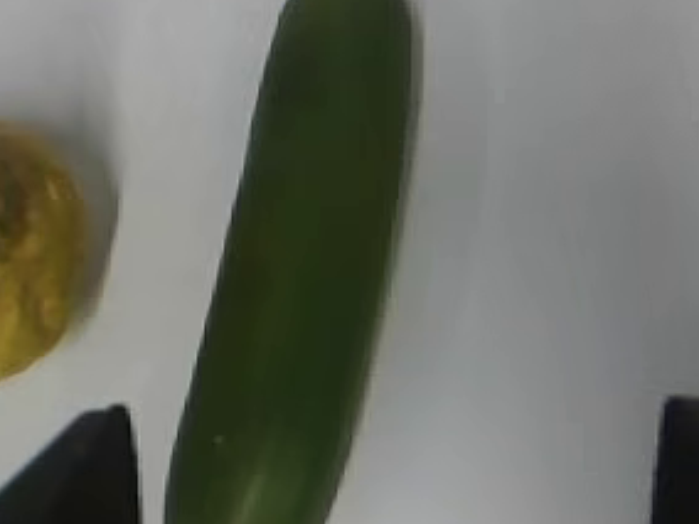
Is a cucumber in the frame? Yep
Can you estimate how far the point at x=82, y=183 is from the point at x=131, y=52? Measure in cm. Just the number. 4.2
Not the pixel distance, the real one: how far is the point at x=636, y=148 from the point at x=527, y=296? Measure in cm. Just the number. 5.3
